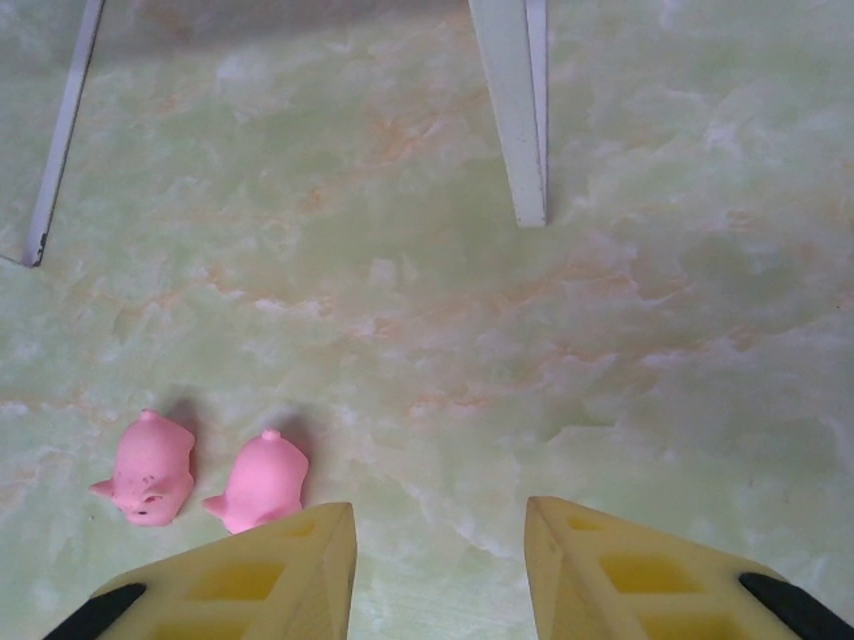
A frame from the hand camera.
1. In the unaltered camera image, is the pink pig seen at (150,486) to the right or left of the gripper?
A) left
B) right
A) left
2. Which way should the camera pan to bring the pink pig to the centre of the view, right or left?
A) left
B) right
A) left
